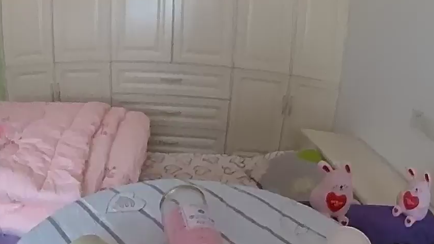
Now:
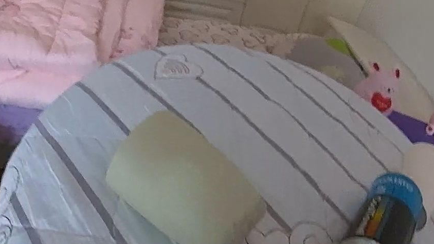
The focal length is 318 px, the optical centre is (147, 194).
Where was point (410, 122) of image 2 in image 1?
[375, 210]
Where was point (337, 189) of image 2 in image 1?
out of view
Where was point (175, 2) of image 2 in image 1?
[163, 136]
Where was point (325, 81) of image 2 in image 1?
[260, 195]
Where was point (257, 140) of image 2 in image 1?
out of view
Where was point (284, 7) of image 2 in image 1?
[262, 128]
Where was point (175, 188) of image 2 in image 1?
out of view
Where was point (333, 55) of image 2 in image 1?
[305, 166]
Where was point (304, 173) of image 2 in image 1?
out of view
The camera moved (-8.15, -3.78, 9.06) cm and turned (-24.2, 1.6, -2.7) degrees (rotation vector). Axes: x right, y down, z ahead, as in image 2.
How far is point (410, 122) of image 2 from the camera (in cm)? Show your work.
In image 1: (375, 210)
Lens distortion: too large to triangulate
Estimated depth ≈ 61.8 cm
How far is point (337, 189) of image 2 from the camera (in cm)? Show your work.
In image 1: out of view, so can't triangulate
Estimated depth ≈ 28.7 cm
